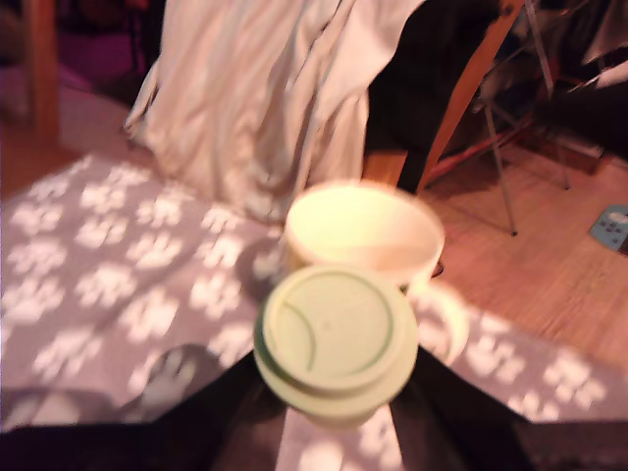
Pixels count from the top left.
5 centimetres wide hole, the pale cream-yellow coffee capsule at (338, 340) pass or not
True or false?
True
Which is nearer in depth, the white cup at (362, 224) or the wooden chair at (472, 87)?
The white cup is closer to the camera.
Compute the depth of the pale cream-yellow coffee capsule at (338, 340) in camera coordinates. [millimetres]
88 millimetres or so.
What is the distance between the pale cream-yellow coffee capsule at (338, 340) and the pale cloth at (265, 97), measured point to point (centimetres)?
Looks like 44.0 centimetres.
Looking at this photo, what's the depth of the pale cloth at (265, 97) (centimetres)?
About 48.6 centimetres.
